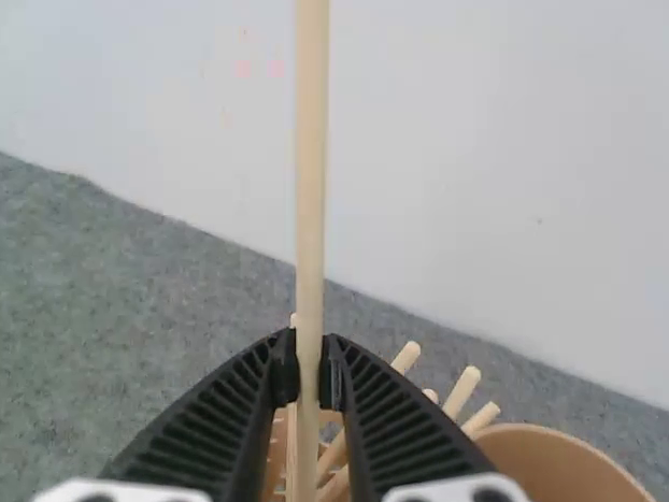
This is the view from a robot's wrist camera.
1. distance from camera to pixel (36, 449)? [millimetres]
286 mm
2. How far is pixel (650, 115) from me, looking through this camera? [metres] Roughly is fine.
0.31 m
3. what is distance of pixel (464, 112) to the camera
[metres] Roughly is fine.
0.34 m
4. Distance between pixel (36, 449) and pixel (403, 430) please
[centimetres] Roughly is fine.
28 cm
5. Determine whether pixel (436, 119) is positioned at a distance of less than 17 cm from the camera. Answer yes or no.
no
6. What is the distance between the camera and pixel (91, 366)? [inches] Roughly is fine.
13 in
